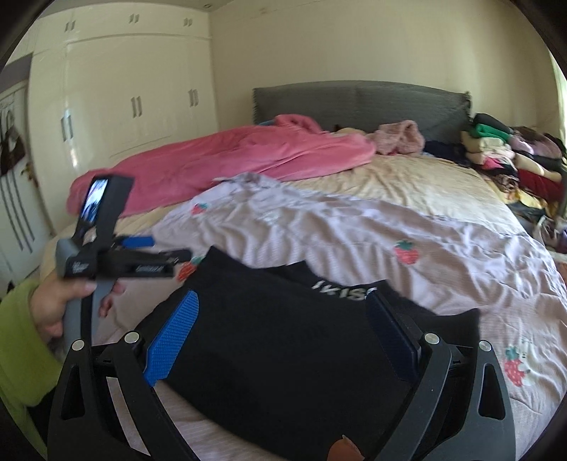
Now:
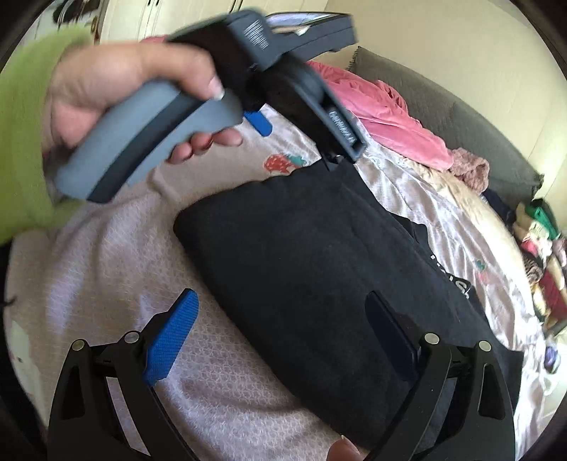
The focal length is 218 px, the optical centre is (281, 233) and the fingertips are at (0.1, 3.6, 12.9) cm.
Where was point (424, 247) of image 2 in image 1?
[307, 280]
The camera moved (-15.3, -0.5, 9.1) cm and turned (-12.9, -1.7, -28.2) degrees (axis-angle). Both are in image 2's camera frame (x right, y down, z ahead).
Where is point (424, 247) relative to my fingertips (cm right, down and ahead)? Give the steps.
In image 1: (307, 280)
Lens distortion: too large to triangulate
Depth by eye ≈ 23.3 cm
Right of the camera ≈ 18.2 cm
Down from the camera ≈ 1.9 cm
Offset = (right, down, depth) − fingertips = (18.2, 1.9, 23.3) − (0.1, 3.6, 12.9) = (18.1, -1.7, 10.4) cm
Would closing now pinch that exact spot? no
